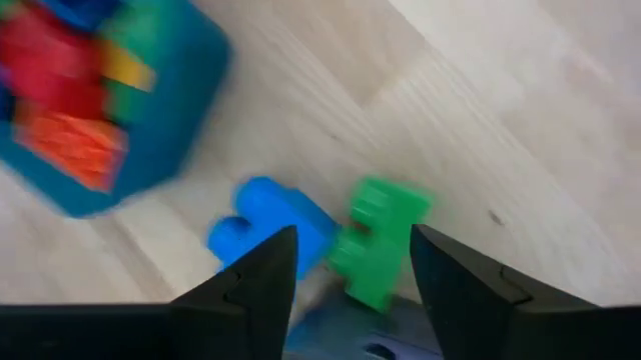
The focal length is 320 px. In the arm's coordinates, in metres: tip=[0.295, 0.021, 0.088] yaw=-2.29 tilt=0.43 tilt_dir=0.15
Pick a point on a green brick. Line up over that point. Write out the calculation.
Green brick: at (379, 240)
Spot straight below the gripper: (381, 208)
Offset right in the picture ≈ -0.001 m
Offset up in the picture ≈ -0.017 m
Picture right, in the arm's axes = (cos(yaw), sin(yaw)) = (cos(-2.29), sin(-2.29)) = (-0.659, -0.752)
Picture up, in the arm's axes = (-sin(yaw), cos(yaw)) = (0.752, -0.659)
Move = offset right · picture right + offset up · picture up = -0.001 · (-0.659, -0.752) + (-0.017) · (0.752, -0.659) = (-0.012, 0.012) m
Goal = tip + move = (0.295, 0.021) + (-0.012, 0.012) = (0.283, 0.033) m
Distance to move = √((-0.012)² + 0.012²) = 0.017 m
Lined up already (within 0.02 m)? 0.017 < 0.02, so yes
